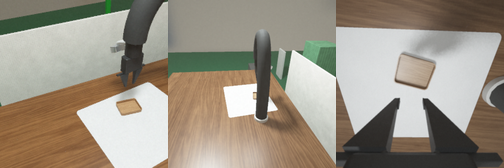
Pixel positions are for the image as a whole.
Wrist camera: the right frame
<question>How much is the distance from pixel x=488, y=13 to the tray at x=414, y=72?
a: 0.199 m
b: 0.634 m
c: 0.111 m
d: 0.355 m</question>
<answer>a</answer>
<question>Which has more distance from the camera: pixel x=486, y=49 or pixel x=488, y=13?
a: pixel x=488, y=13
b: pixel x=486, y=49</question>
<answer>b</answer>
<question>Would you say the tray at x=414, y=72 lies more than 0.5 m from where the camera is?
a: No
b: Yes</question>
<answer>a</answer>
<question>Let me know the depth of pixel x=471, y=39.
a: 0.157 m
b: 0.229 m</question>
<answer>b</answer>
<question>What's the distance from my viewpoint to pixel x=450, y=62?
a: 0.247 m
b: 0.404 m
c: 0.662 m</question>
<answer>a</answer>
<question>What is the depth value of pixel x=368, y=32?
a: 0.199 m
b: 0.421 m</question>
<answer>a</answer>
